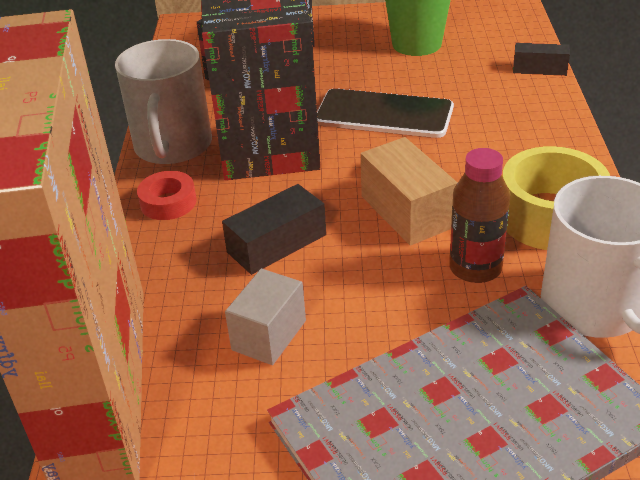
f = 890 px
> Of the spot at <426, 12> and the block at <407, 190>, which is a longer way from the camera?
The more distant is the spot at <426, 12>.
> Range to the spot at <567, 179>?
Roughly 85.5 centimeters from the viewpoint.
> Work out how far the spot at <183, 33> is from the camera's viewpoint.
Estimated at 117.2 centimeters.
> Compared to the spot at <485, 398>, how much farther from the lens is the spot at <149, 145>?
Close to 27.0 centimeters.
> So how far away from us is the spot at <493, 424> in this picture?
Close to 64.5 centimeters.
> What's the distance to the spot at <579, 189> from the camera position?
About 72.8 centimeters.
